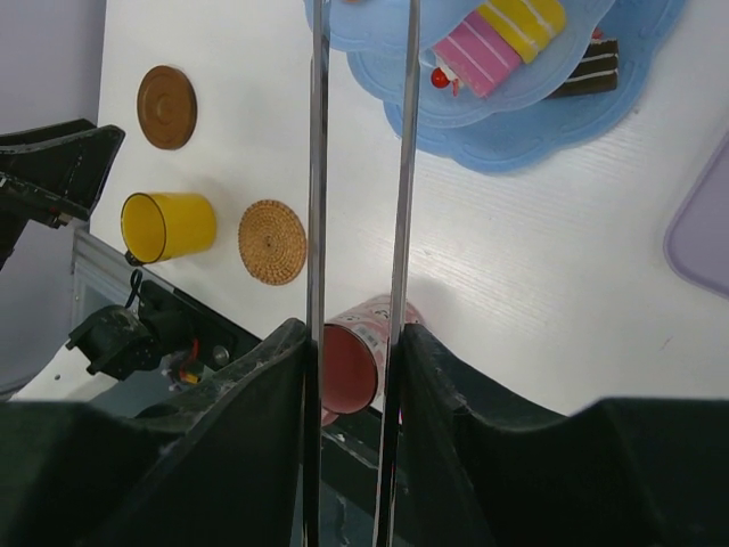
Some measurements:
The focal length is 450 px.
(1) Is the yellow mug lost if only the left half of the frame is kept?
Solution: No.
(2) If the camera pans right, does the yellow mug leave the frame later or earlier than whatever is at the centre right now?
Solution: Earlier.
